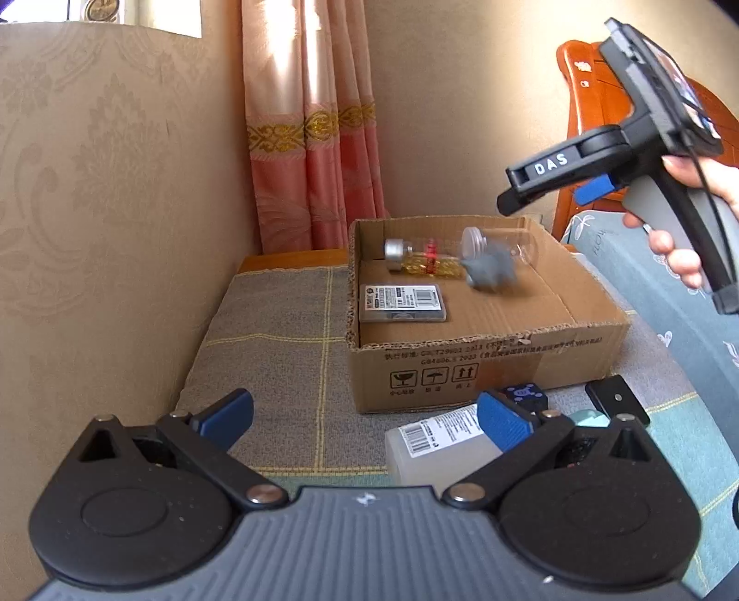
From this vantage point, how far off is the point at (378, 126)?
98.8 centimetres.
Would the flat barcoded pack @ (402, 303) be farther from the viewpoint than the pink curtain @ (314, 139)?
No.
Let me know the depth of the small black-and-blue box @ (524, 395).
24.2 centimetres.
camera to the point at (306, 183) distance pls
55.5 centimetres.
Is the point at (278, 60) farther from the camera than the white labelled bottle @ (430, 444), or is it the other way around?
The point at (278, 60).
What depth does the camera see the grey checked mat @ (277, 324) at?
37.3 centimetres.
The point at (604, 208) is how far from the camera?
94.6 centimetres.
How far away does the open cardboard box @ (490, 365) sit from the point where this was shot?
25.1 centimetres.
